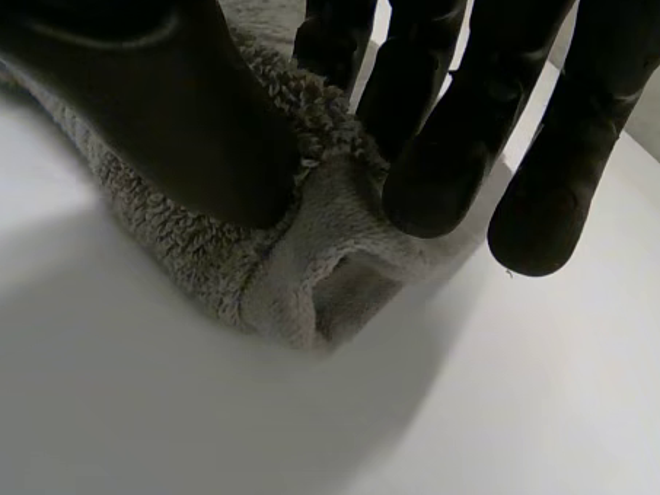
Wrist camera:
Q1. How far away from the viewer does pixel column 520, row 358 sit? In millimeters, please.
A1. Approximately 239 mm.

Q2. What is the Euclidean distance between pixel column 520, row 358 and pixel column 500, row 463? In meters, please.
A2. Approximately 0.049 m.

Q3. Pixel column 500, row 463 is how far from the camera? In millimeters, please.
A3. Approximately 207 mm.

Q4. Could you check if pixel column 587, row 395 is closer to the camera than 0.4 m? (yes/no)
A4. Yes.

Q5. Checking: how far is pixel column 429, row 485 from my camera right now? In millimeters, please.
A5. Approximately 188 mm.

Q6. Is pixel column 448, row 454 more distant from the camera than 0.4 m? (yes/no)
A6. No.

